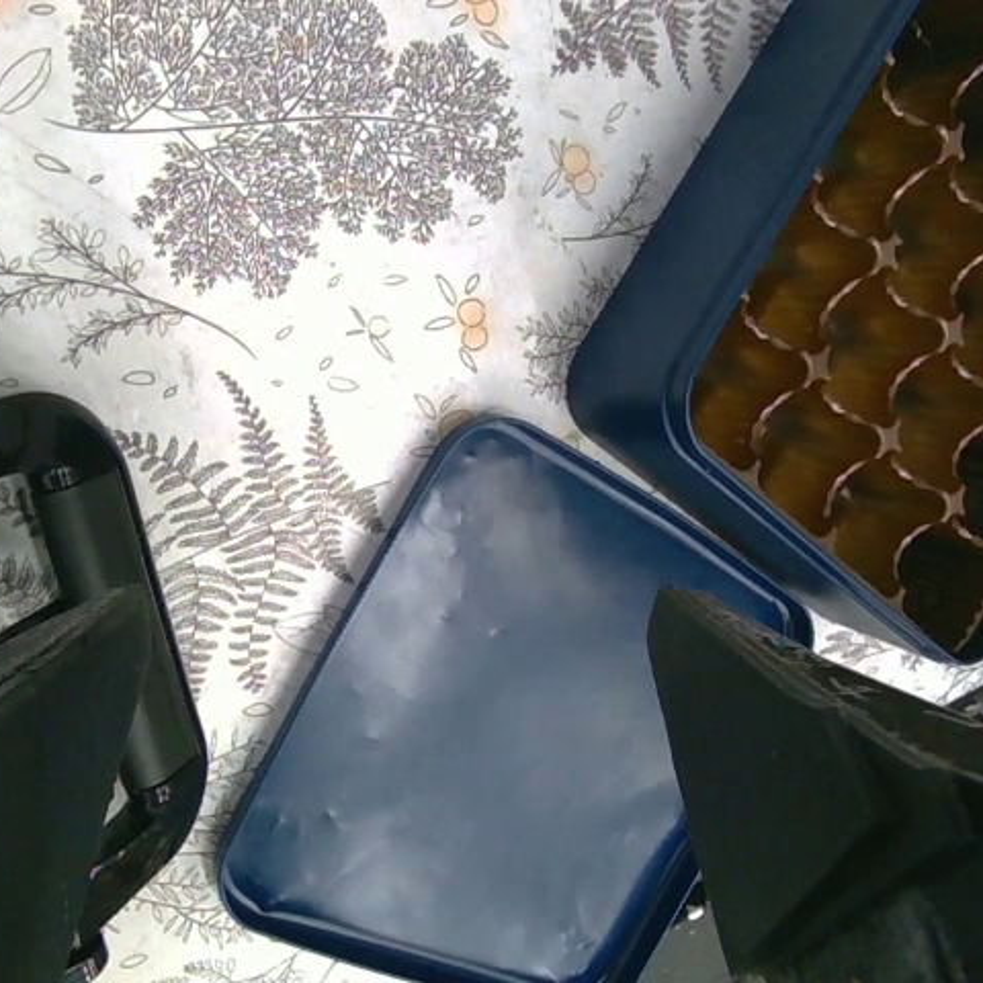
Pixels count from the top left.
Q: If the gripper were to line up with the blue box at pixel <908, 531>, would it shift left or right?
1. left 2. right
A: 2
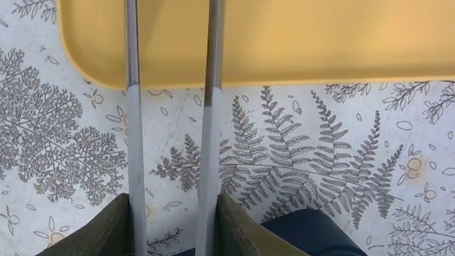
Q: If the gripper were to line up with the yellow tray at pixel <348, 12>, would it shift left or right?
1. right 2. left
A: 1
